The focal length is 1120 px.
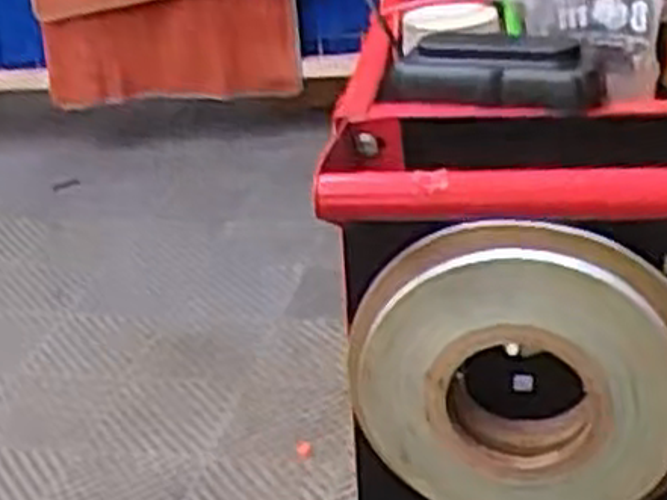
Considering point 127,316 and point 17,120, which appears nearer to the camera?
point 127,316

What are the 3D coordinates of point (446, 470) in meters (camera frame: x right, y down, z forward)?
(0.062, 0.121, 0.608)

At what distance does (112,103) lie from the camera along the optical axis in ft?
8.140

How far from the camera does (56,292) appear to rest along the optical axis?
2.009 m

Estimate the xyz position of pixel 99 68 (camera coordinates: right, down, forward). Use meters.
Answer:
(-0.501, -0.387, 2.406)

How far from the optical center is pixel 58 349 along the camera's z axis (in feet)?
5.984

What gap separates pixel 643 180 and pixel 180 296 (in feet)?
5.133

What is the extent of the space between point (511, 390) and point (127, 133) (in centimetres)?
199.6

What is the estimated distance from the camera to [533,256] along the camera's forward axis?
0.546 meters

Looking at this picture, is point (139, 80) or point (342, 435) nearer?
point (342, 435)

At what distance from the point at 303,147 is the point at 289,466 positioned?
1.271 meters

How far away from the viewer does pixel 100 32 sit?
2.343 m

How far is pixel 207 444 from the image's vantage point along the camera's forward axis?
5.231 ft

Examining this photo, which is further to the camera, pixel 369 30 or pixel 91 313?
pixel 369 30

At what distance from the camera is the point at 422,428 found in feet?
1.962

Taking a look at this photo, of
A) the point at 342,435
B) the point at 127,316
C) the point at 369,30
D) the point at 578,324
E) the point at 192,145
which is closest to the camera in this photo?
the point at 578,324

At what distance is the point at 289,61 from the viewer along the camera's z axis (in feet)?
7.790

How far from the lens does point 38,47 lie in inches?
95.69

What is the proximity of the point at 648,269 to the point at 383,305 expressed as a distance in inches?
5.26

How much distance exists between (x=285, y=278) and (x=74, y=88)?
2.404 feet

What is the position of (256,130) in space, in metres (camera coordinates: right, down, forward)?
(-0.188, -0.291, 2.740)

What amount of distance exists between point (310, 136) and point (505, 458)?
2135 mm

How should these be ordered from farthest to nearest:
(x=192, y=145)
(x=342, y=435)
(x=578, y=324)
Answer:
(x=192, y=145)
(x=342, y=435)
(x=578, y=324)
